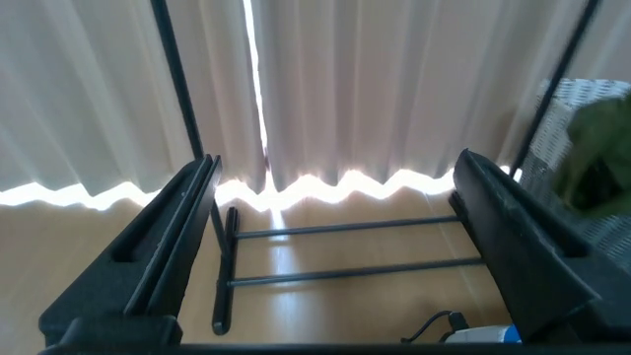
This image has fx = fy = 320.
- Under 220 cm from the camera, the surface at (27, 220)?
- Yes.
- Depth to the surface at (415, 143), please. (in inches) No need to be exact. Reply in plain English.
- The surface at (415, 143) lies at roughly 43 in from the camera.
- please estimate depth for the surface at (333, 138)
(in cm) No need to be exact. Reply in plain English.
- The distance between the lens and the surface at (333, 138) is 103 cm.
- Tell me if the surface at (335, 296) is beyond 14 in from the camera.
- Yes.
